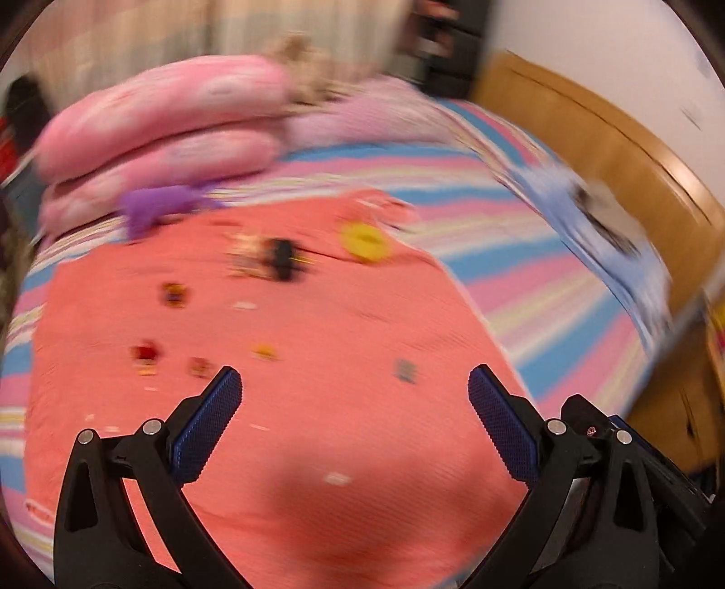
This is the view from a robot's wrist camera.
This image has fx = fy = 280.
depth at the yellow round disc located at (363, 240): 46.4 cm
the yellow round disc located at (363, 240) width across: 8.4 cm
